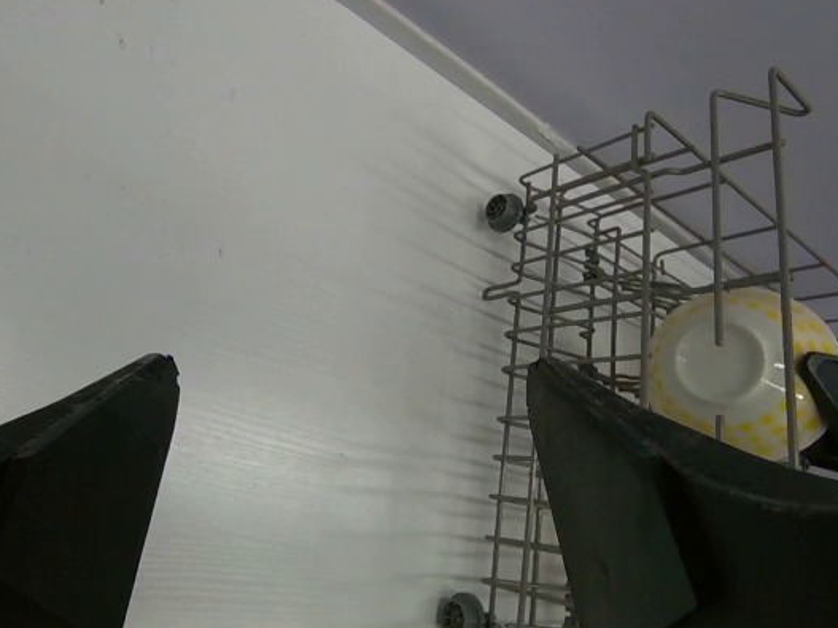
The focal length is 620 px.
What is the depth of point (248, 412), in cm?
39.2
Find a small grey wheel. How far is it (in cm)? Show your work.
Location: (463, 617)
Opposite edges: (441, 620), (485, 620)
Apparent size = 485 - 441 = 44 px
Actual size ≈ 3.3 cm
Depth = focal length × actual size / apparent size = 620 × 3.3 / 44 = 46.5 cm
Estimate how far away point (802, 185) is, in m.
0.676
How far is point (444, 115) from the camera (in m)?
0.555
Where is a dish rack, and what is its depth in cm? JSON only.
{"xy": [601, 272], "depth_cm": 58.7}
